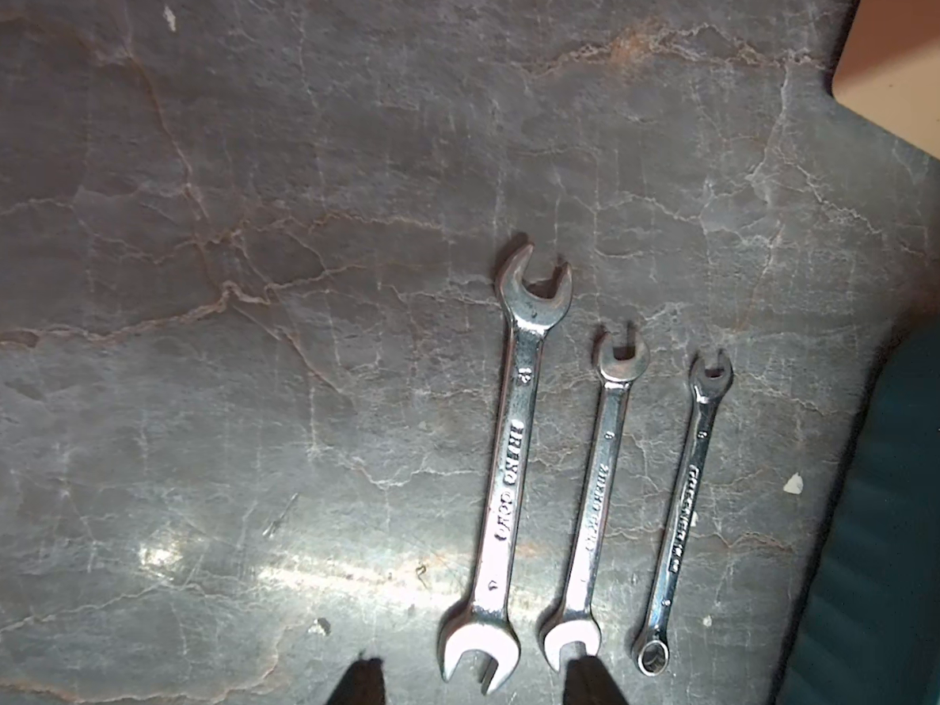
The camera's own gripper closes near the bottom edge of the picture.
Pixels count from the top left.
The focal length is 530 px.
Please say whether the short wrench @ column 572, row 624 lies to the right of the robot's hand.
yes
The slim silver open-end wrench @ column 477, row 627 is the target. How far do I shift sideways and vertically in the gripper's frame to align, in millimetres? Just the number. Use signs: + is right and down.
[1, 76]
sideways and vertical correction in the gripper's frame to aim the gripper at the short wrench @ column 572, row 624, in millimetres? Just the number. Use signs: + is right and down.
[36, 80]
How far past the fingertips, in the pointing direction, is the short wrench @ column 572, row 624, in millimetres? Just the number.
78
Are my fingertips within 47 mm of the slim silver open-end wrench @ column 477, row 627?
no
